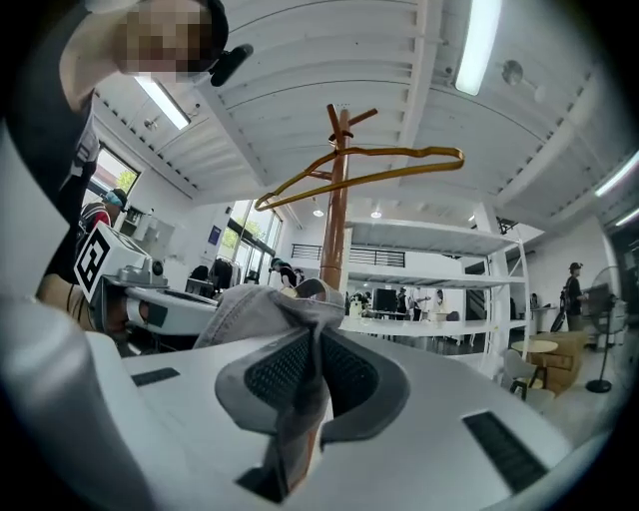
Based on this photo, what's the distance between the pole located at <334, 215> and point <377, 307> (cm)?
304.2

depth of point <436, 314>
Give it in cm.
323.7

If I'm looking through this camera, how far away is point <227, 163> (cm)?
198.9

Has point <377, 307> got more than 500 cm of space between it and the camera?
No

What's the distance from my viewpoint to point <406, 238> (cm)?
137.8

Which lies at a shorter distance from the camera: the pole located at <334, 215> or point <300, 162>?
pole located at <334, 215>

